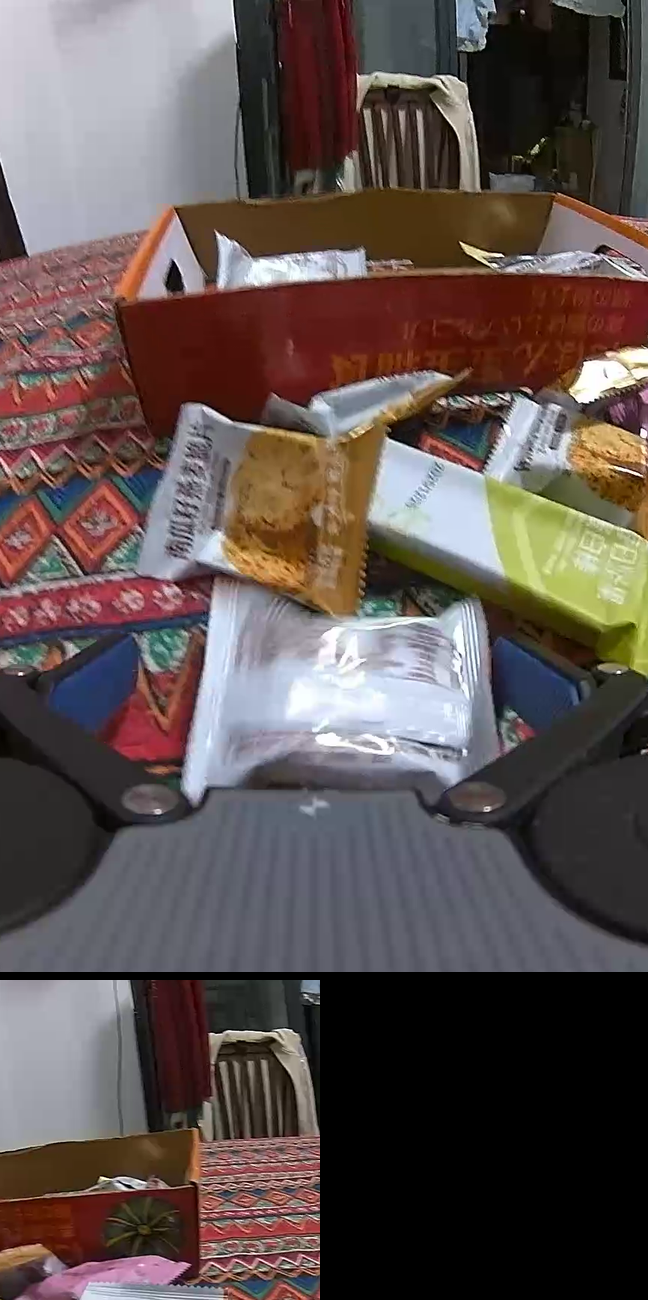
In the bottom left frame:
Distance from camera: which is greater, the spot at pixel column 310, row 1099 or the open orange cardboard box seen at column 23, row 1227? Answer: I think the spot at pixel column 310, row 1099.
Distance from camera: which is greater, the spot at pixel column 216, row 1129 or the spot at pixel column 43, row 1209? Answer: I think the spot at pixel column 216, row 1129.
Distance from camera: which is greater, the spot at pixel column 13, row 1192 or the spot at pixel column 50, row 1225? Answer: I think the spot at pixel column 13, row 1192.
Distance from camera: which is greater, the spot at pixel column 87, row 1182 or the spot at pixel column 46, row 1040? Answer: I think the spot at pixel column 46, row 1040.
How far is the open orange cardboard box seen at column 23, row 1227 away from the spot at pixel column 50, row 1225? Answer: It's about 22 mm.
How far off is the spot at pixel column 46, row 1040 from the spot at pixel column 13, row 1192? Answer: About 1598 mm.
